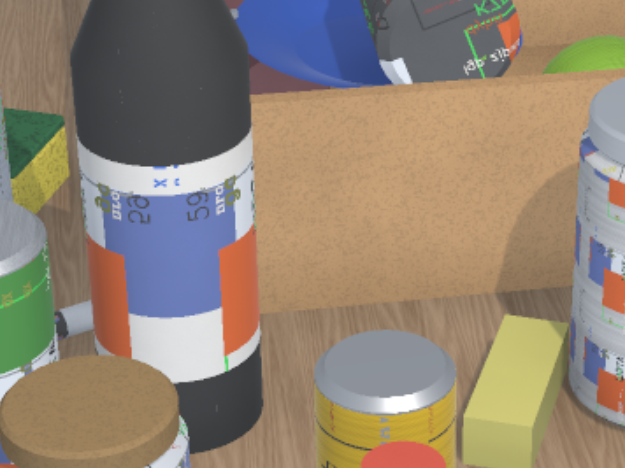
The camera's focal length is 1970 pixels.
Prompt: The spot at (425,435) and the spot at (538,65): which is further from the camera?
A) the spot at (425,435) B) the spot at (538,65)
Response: B

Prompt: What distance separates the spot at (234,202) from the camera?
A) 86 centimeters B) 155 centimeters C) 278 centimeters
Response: A

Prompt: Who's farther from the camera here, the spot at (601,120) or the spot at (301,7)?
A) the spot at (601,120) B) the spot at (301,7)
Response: B

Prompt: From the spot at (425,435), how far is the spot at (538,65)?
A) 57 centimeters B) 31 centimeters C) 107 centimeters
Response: A

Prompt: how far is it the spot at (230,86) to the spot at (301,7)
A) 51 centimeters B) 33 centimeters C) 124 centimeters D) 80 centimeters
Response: B

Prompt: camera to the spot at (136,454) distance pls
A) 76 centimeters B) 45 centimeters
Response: A

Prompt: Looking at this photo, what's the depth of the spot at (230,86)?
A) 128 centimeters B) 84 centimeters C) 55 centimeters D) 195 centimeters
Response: B

